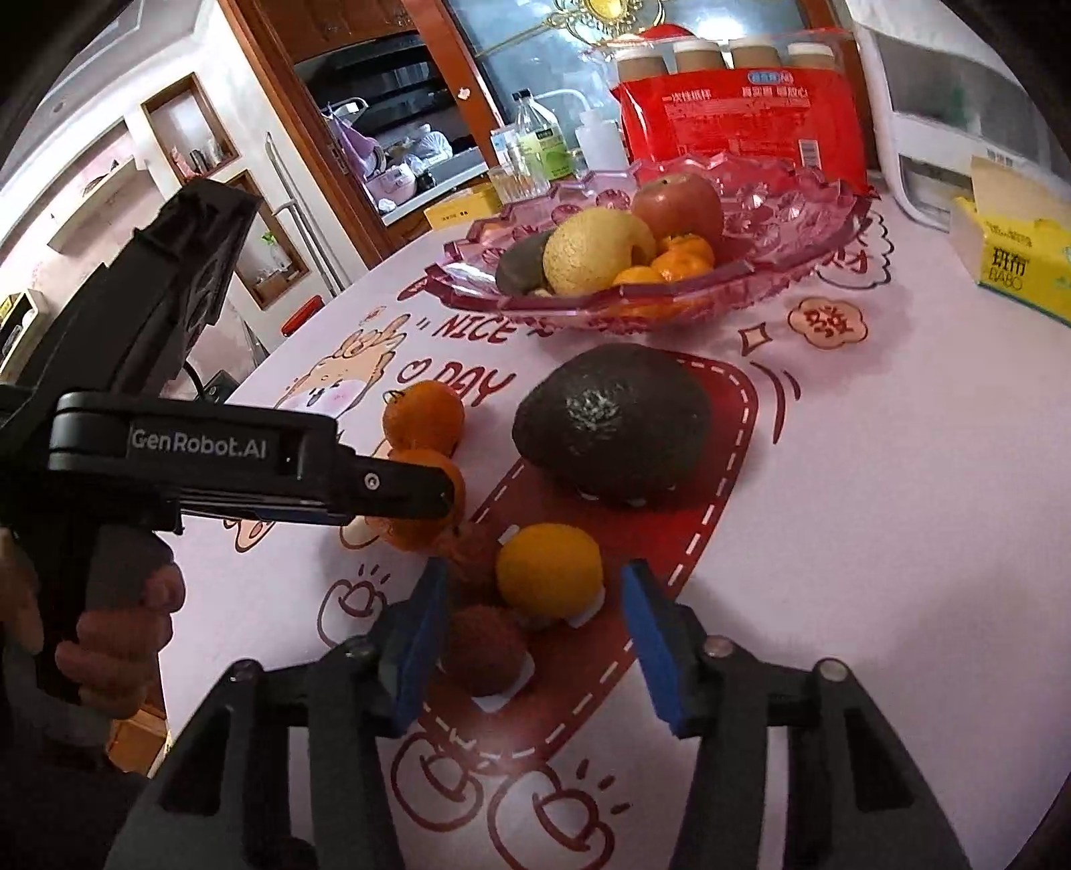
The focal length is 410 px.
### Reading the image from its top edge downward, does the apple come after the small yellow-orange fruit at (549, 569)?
no

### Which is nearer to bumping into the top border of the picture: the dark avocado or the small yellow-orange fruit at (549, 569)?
the dark avocado

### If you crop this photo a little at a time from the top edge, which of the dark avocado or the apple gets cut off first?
the apple

